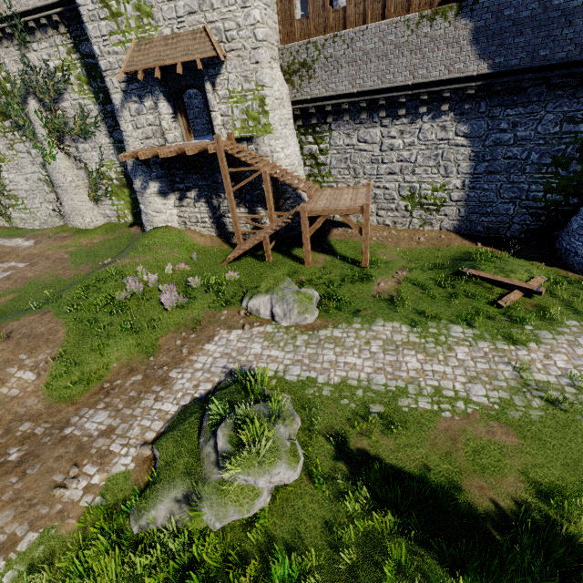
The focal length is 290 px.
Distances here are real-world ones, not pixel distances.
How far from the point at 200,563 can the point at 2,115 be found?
32905 mm

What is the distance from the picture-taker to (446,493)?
6.21 metres

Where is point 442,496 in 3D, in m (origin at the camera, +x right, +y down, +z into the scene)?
(3.25, 4.42, 6.28)

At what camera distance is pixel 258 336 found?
11.7 metres

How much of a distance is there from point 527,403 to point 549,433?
88 centimetres

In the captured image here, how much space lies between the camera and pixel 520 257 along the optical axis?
1450 cm

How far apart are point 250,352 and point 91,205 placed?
23.2 metres

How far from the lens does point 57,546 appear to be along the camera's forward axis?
20.7 ft

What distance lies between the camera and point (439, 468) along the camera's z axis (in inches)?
271

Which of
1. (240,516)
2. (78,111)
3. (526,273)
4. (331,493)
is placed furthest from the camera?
(78,111)

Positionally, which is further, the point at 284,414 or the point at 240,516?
the point at 284,414

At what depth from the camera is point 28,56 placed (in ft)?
65.2

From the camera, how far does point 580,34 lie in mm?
10938

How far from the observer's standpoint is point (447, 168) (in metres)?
15.5

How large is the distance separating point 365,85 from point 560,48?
7.66 m

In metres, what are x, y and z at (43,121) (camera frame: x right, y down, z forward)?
(-18.51, -12.67, 21.73)

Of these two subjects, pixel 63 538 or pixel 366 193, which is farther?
pixel 366 193

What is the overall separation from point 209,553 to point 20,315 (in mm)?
13933

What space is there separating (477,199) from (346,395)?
13.4m

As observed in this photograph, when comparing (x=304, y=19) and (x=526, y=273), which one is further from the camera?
(x=304, y=19)

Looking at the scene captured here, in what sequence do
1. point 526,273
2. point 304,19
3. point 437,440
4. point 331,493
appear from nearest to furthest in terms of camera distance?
point 331,493
point 437,440
point 526,273
point 304,19

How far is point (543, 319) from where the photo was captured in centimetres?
1076

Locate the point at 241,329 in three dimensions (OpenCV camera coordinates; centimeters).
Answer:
(-207, 158, 1217)
